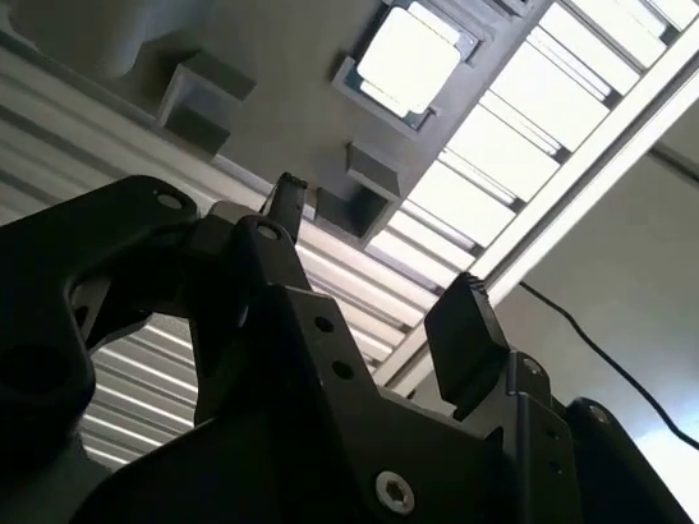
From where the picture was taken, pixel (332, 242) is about 13in away.
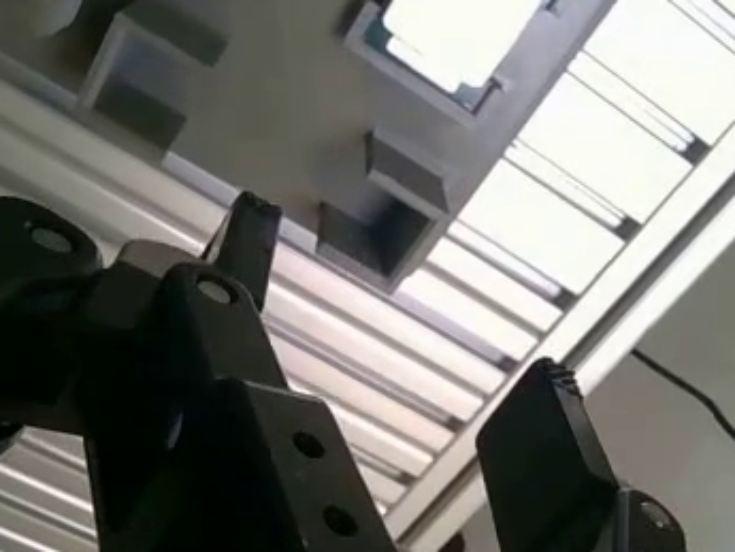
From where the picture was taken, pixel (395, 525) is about 16in away.
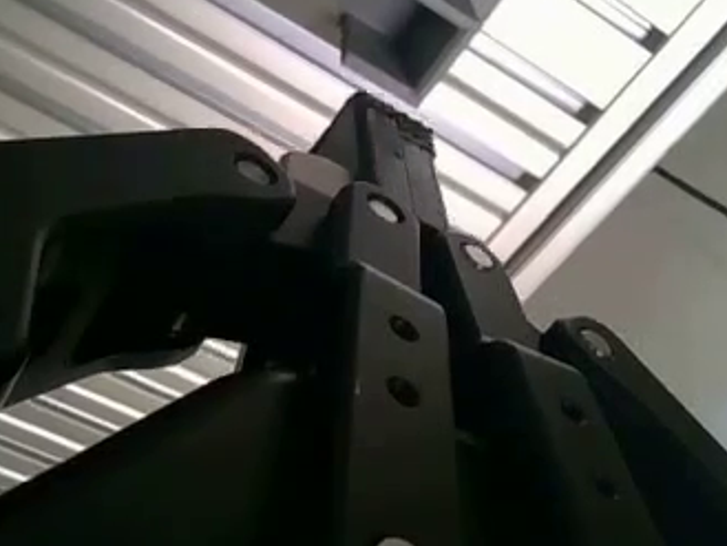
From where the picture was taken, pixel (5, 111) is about 14in away.
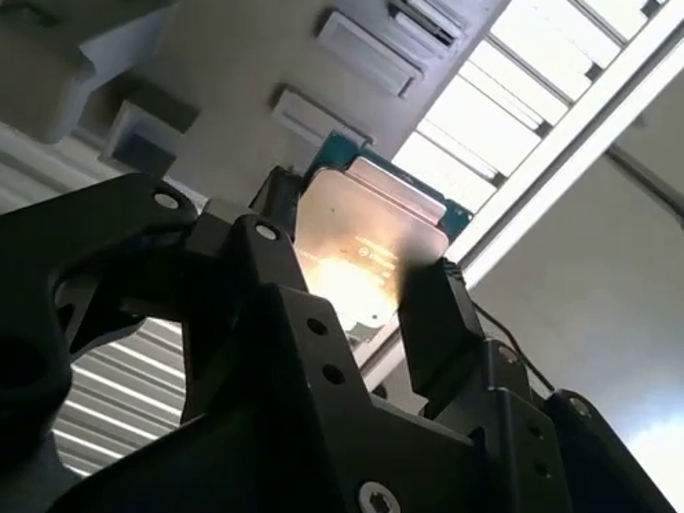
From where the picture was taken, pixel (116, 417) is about 18in away.
